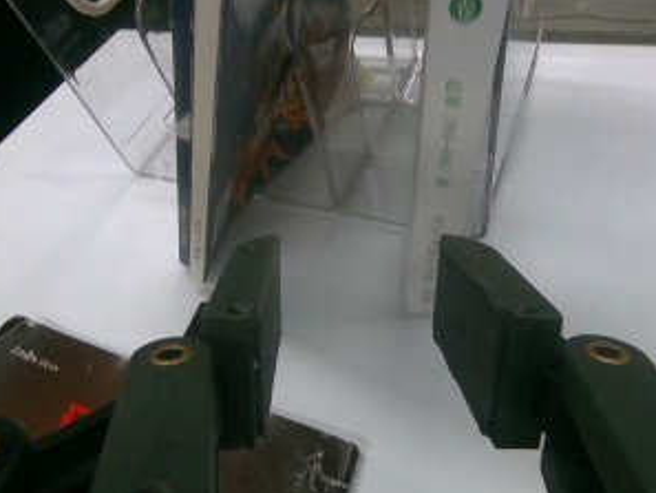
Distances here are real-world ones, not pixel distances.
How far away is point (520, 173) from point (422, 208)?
126 millimetres

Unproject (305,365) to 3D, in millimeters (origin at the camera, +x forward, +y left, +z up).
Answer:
(221, 10, -55)

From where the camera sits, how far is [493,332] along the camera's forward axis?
0.220ft

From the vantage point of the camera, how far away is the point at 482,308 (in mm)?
71

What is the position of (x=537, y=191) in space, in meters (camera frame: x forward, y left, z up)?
(0.252, -0.109, 0.029)

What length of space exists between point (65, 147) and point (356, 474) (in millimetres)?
328

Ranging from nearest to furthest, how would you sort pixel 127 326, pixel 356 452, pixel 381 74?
pixel 356 452 → pixel 127 326 → pixel 381 74

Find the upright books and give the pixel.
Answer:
(235, 142)

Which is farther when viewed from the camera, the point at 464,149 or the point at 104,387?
the point at 104,387

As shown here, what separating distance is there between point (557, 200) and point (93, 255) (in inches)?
10.51

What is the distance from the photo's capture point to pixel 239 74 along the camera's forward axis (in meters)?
0.155

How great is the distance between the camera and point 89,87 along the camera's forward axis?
0.923 feet

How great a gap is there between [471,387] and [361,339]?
0.490ft

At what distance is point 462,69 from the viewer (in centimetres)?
11.6

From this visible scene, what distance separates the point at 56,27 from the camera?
256 mm

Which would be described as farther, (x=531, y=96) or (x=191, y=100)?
(x=531, y=96)

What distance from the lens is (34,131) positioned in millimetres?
393

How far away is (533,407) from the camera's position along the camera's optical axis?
0.067 meters
